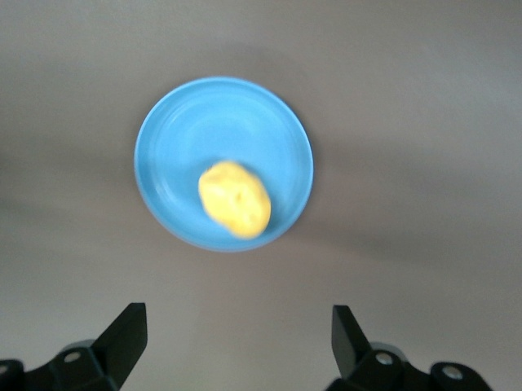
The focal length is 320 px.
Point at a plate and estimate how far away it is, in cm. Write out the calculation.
Position in the image: (214, 120)
Edges: (134, 164), (312, 164)
Span in pixels = 312 - 134 = 178 px
True span ≈ 19.8 cm
Depth = focal length × true span / span in pixels = 320 × 19.8 / 178 = 35.6 cm
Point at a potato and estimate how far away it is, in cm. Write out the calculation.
Position in the image: (234, 197)
Edges: (203, 174), (267, 223)
Span in pixels = √((267 - 203)² + (223 - 174)²) = 81 px
True span ≈ 8.8 cm
Depth = focal length × true span / span in pixels = 320 × 8.8 / 81 = 34.8 cm
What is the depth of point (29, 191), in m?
0.393
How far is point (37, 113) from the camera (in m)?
0.359
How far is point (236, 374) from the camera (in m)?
0.488
